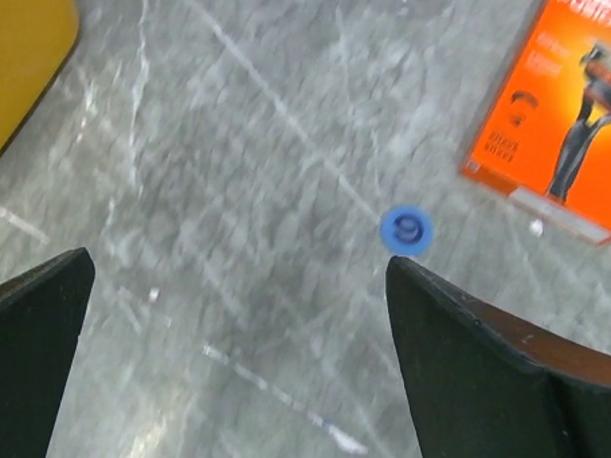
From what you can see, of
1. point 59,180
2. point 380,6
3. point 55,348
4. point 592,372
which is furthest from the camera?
point 380,6

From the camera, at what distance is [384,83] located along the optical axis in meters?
0.371

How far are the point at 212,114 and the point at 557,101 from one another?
22.7cm

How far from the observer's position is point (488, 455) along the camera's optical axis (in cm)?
9.5

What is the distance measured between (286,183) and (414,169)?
0.085 meters

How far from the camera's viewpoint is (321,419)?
304 millimetres

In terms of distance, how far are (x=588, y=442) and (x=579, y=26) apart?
37.8cm

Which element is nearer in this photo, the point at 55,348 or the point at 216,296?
the point at 55,348

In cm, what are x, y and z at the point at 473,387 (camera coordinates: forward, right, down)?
(10.0, 3.0, 2.9)

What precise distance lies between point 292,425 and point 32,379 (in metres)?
0.215

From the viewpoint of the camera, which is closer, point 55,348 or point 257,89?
point 55,348

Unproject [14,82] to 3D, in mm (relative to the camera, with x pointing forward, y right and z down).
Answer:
(302, -178, -90)

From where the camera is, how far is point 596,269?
0.343 metres

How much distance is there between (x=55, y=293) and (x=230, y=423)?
20.5 cm

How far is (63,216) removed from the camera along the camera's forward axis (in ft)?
1.067

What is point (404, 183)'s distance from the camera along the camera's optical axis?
1.148 feet

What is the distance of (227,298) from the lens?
1.046 feet

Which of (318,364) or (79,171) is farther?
(79,171)

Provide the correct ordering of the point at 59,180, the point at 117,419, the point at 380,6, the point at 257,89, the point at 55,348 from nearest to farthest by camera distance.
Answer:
the point at 55,348 < the point at 117,419 < the point at 59,180 < the point at 257,89 < the point at 380,6

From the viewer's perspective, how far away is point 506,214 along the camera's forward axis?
1.145ft

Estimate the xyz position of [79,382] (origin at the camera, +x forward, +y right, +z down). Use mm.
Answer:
(298, -131, 89)

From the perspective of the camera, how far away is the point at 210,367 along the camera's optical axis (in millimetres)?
307

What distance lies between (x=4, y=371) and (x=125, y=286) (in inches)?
8.91
